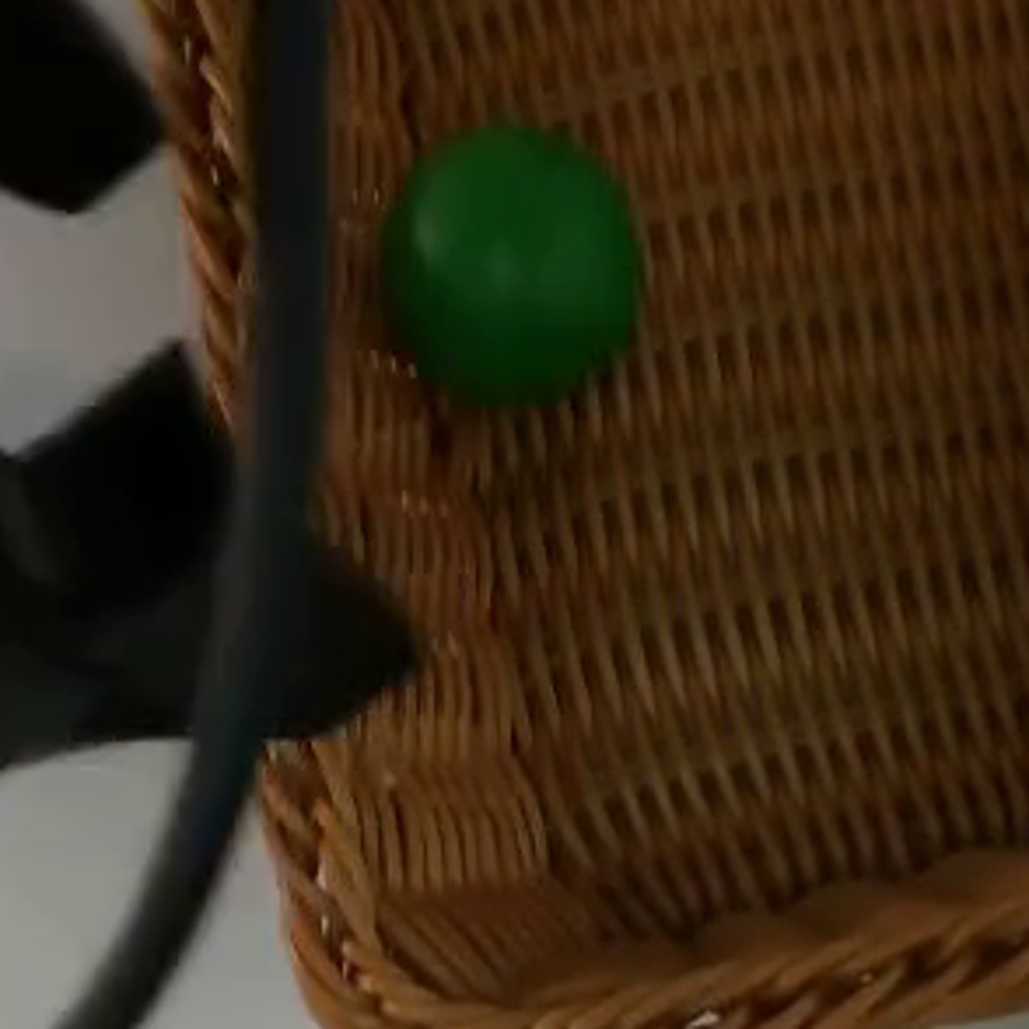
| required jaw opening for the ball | 4 centimeters |
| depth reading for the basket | 29 centimeters |
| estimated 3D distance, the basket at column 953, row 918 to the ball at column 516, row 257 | 13 centimeters |
